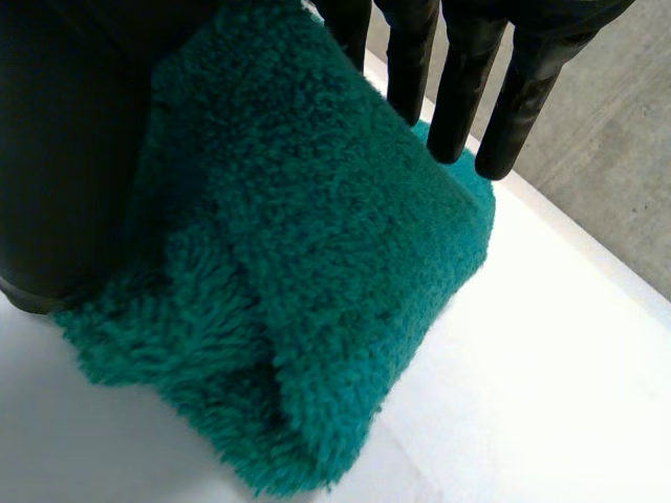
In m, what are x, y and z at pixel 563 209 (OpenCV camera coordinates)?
(0.320, -0.054, 0.568)

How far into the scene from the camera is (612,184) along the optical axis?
1.734ft

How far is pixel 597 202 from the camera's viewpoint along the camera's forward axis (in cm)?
54.2

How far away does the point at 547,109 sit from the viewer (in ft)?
1.861

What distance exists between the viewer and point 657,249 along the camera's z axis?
505 millimetres

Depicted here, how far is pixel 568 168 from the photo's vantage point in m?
0.559

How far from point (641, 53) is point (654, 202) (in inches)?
7.16

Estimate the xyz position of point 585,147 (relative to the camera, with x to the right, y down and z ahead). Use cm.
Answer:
(33.7, -13.4, 54.4)

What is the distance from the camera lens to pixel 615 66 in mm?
515

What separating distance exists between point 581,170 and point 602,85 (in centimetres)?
10.8

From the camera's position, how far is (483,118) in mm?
625

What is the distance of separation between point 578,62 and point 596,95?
5.2 cm

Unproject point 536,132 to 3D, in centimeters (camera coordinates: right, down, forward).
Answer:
(28.9, -16.3, 58.0)

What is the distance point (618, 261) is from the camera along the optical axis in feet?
1.675

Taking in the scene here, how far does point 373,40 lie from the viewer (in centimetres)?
73.5
